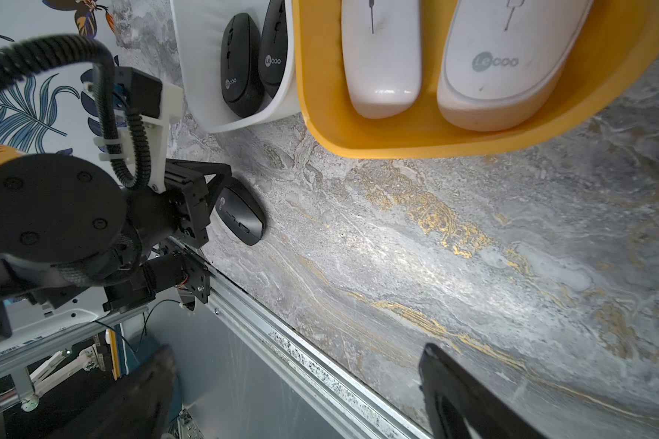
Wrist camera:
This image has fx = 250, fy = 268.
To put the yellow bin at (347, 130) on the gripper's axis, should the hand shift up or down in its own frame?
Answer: up
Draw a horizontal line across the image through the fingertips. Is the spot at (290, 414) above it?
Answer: No.
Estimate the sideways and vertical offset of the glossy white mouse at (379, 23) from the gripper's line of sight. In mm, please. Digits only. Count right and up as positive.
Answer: (50, 122)
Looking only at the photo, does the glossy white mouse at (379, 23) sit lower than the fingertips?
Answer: No.
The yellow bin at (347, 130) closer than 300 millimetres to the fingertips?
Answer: Yes.
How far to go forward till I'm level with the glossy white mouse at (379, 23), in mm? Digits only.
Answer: 140
